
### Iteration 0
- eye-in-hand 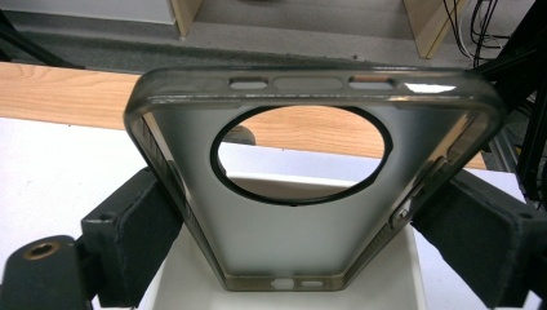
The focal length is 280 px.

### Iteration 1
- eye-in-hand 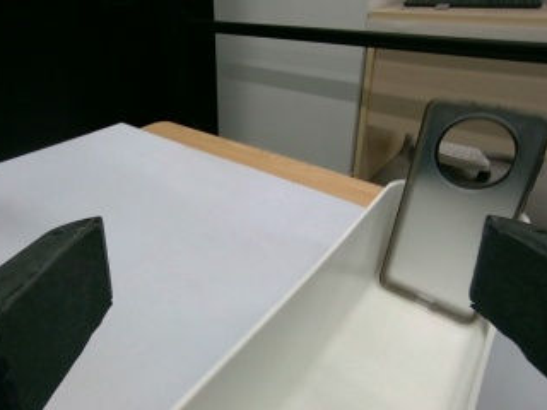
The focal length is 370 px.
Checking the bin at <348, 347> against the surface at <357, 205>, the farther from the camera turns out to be the surface at <357, 205>.
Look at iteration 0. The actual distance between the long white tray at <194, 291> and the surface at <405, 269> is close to 9.7 cm.
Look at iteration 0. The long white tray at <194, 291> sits 13.6 cm from the camera.
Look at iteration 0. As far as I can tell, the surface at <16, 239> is 20.1 cm from the camera.
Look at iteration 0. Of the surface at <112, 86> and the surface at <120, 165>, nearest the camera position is the surface at <120, 165>.
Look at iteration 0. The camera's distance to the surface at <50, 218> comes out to 21.0 cm.
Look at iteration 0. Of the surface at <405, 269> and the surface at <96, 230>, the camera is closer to the surface at <96, 230>.
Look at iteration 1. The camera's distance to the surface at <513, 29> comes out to 113.7 cm.
